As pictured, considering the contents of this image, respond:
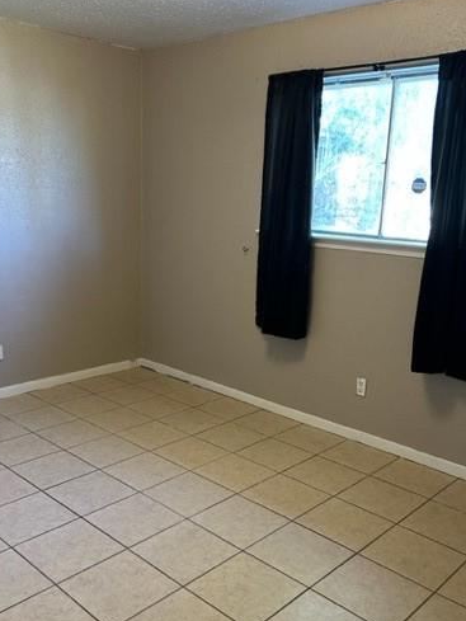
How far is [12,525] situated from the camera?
8.36 ft

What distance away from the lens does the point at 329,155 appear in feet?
11.7

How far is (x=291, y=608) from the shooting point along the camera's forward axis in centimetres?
210

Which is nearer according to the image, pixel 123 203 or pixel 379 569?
pixel 379 569

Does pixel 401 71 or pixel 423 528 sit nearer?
pixel 423 528

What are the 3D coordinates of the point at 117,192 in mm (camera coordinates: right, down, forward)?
(-864, -880, 4528)

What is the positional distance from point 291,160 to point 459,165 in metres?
1.00

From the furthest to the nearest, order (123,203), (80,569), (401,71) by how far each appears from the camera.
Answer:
(123,203) > (401,71) > (80,569)

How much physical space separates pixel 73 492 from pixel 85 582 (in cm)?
71

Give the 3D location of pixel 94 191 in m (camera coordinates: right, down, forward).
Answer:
(-1.00, -0.86, 4.38)

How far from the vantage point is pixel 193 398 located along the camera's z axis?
4223 millimetres

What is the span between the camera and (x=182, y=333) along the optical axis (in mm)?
4550

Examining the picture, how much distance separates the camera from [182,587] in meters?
2.19

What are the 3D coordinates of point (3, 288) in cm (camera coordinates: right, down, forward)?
(-152, -14, 398)

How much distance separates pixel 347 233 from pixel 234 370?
1284 mm

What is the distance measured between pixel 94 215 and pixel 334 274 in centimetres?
188

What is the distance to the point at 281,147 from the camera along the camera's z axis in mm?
3623

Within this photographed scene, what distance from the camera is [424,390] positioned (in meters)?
3.27

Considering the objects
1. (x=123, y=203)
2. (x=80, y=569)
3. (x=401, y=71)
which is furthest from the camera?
(x=123, y=203)

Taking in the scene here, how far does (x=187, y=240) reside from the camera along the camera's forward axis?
439 cm

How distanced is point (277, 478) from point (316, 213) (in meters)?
1.58

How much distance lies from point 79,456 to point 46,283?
1.46 metres

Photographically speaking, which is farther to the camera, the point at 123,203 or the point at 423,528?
the point at 123,203
